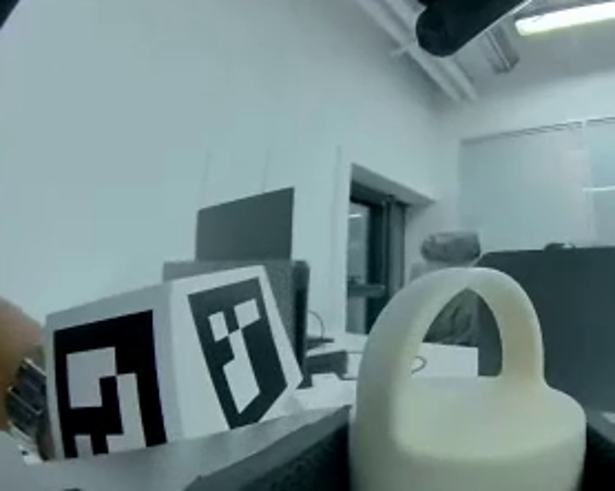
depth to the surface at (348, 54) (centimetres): 227.1
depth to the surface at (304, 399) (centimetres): 51.6
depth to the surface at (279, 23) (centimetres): 189.7
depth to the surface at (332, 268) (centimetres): 212.5
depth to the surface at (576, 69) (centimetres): 199.9
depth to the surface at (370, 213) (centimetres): 294.5
